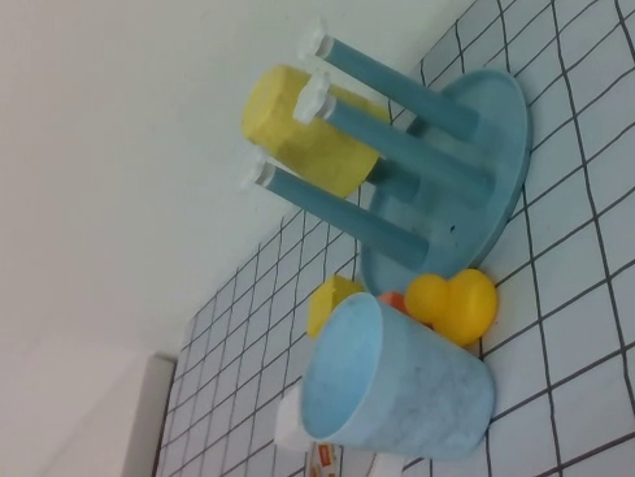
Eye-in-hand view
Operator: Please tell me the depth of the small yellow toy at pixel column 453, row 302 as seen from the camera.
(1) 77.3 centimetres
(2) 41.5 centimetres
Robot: (2) 41.5 centimetres
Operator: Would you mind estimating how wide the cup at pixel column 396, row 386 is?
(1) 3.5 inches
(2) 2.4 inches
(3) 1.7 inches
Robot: (2) 2.4 inches
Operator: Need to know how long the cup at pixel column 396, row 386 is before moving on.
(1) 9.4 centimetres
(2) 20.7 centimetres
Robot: (1) 9.4 centimetres
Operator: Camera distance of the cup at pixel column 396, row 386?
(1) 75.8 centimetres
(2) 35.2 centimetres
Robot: (2) 35.2 centimetres
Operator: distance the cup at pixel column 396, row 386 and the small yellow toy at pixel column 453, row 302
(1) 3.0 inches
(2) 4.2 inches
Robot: (1) 3.0 inches
